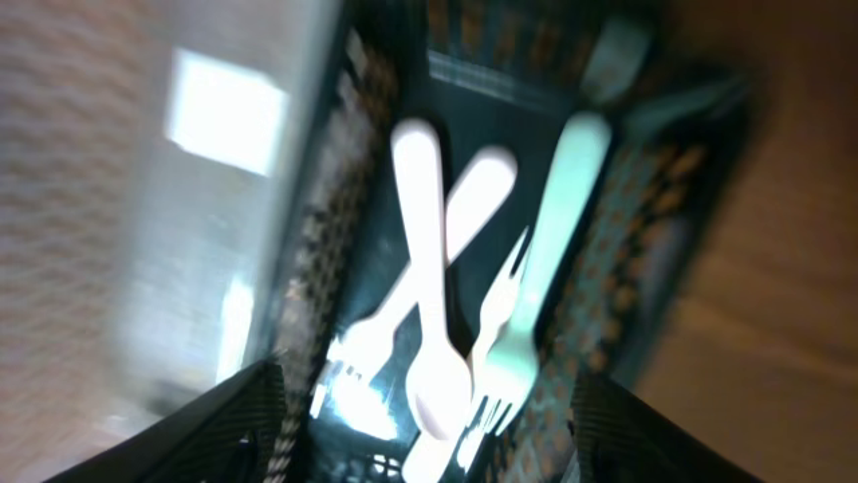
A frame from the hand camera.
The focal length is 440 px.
- how far is the white utensil at (x=439, y=374) in front of gripper along the direction its pointing
Give it in cm.
- Looks like 10.6 cm.
- how far is the white fork handle at (x=480, y=189) in front of gripper along the direction its pointing
Give it in cm.
- Looks like 13.4 cm.
- How should I move — left/right, up/down — so the gripper aims at the white fork handle at (x=480, y=189) in cm?
- About 2.7 cm to the right and 0.4 cm up.
- Tell me the sideways distance I'd have to cover to line up with the white utensil at (x=439, y=374). Give it in cm.
- Maybe 0.7 cm to the right.
